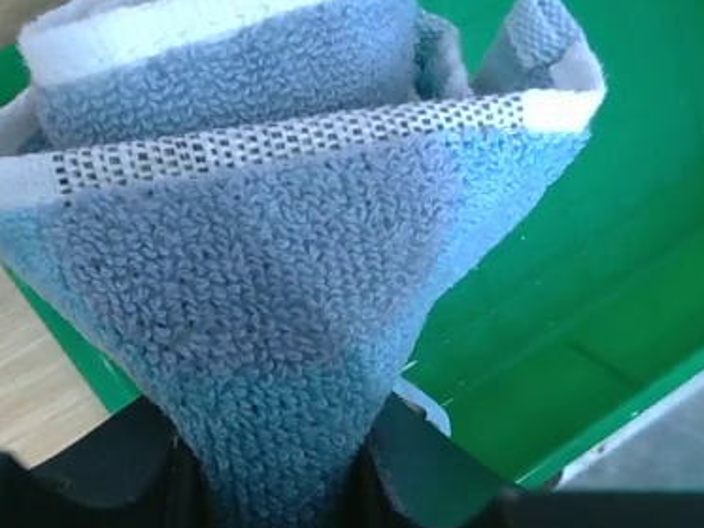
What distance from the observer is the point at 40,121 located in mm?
91

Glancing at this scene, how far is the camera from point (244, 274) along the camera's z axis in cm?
8.0

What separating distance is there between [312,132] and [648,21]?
310 mm

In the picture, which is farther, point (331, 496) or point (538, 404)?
point (538, 404)

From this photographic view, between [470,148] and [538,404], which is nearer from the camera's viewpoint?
[470,148]

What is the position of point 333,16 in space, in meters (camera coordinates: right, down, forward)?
(-0.002, -0.029, 0.086)

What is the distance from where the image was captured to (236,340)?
0.267ft

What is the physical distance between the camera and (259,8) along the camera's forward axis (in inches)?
3.32

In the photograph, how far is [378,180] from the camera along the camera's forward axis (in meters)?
0.080

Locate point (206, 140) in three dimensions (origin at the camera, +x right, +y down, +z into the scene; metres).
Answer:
(-0.016, -0.013, 0.078)

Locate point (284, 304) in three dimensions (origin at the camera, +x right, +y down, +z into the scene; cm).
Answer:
(-0.8, 0.4, 8.1)

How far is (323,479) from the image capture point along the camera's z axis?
8.8cm

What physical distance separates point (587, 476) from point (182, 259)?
387mm

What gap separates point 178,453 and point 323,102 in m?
0.045

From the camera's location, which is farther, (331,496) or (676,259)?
(676,259)

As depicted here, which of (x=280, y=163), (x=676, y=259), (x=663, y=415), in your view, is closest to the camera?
(x=280, y=163)

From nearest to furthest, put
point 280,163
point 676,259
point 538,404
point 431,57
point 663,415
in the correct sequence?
point 280,163, point 431,57, point 538,404, point 676,259, point 663,415

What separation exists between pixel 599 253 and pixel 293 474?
0.309 m

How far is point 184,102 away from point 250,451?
0.136ft

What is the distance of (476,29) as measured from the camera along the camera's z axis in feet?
1.016

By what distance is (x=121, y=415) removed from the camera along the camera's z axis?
9.9cm

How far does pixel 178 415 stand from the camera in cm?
8.5

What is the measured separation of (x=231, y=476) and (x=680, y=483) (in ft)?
1.421
